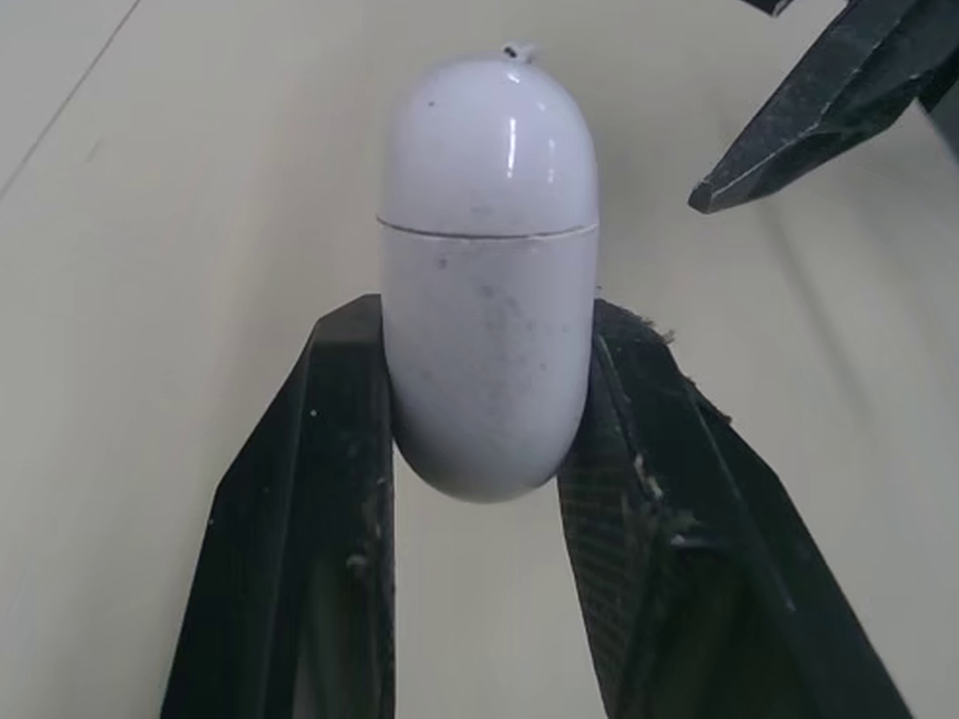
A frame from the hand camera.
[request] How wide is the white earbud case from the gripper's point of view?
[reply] Around 0.8 in across.
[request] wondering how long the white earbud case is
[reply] Estimated 1.7 in.
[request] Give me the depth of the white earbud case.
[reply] Around 2.6 in.
